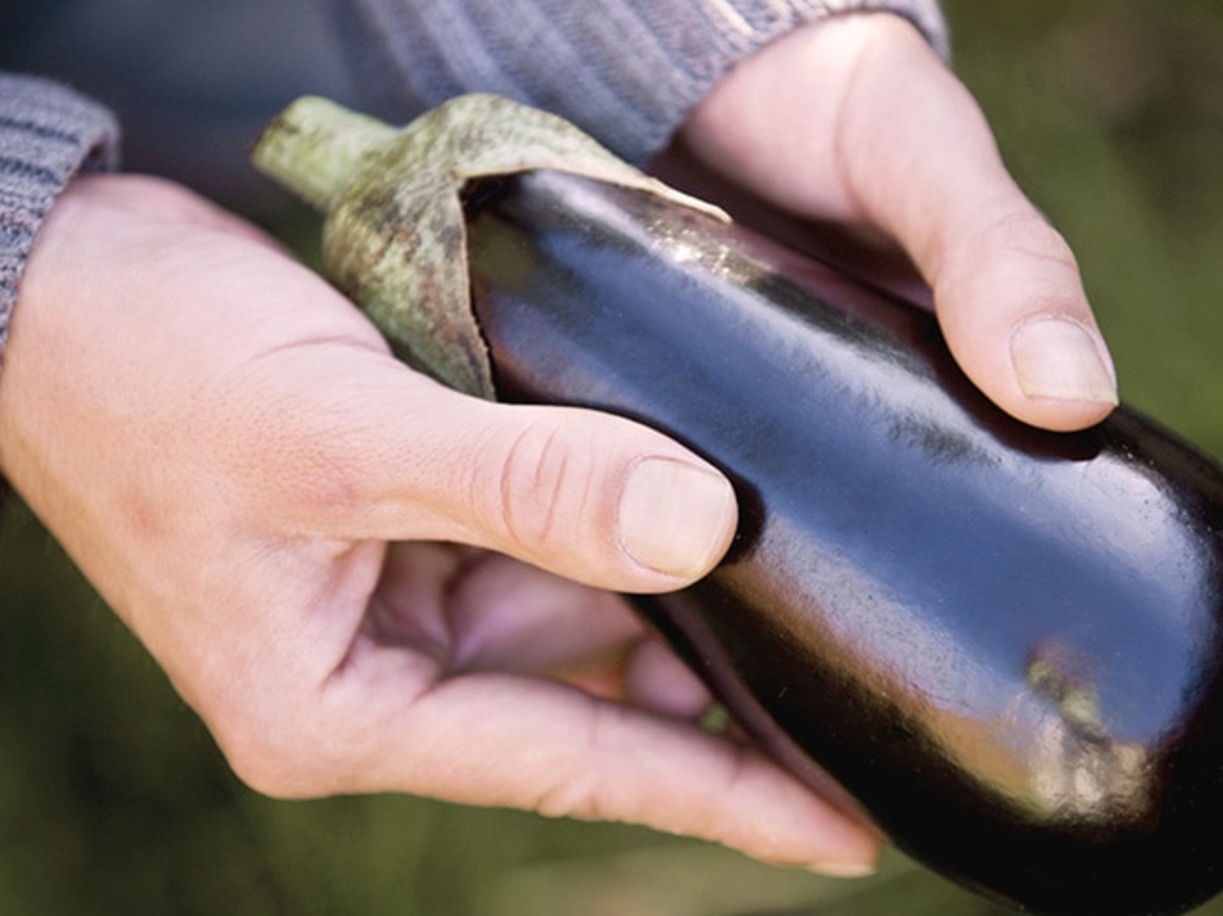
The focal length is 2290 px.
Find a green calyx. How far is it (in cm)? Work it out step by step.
Position in the image: (423, 209)
Endpoints: (267, 175), (718, 209)
Apparent span = sqrt((718 - 267)**2 + (209 - 175)**2) = 452 px
True span ~ 7.4 cm
Distance = focal length * true span / apparent span = 2290 * 7.4 / 452 = 37.5 cm
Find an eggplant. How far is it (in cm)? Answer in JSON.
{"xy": [934, 564], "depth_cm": 32.9}
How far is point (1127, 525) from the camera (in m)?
0.33
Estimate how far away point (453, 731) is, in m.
0.37
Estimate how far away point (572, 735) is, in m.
0.38
